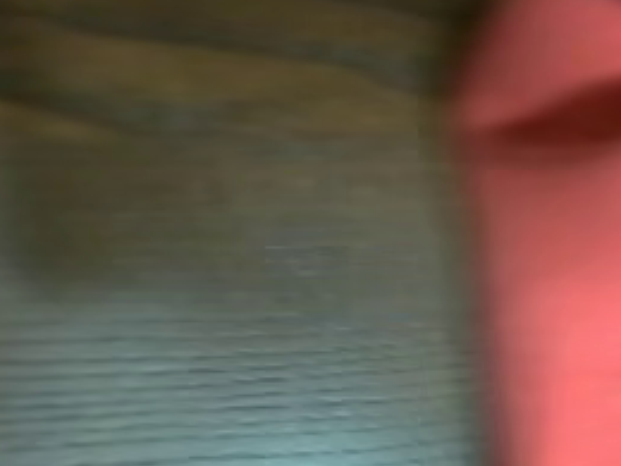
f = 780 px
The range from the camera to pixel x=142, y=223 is 18 cm.
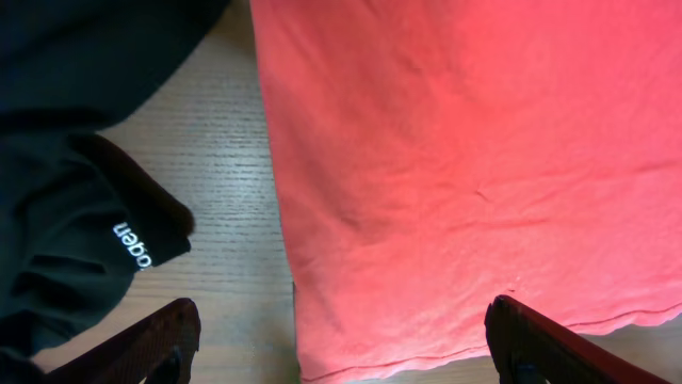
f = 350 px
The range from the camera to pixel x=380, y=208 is 23 cm.
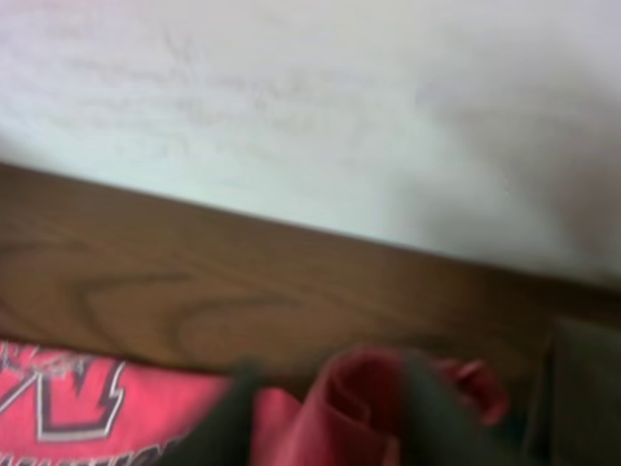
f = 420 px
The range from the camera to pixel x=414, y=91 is 20 cm.
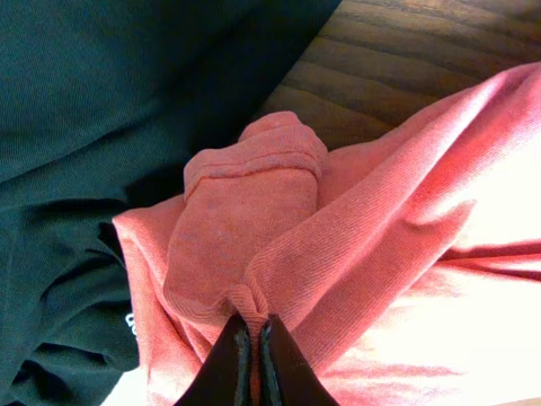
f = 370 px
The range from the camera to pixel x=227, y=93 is 18 cm.
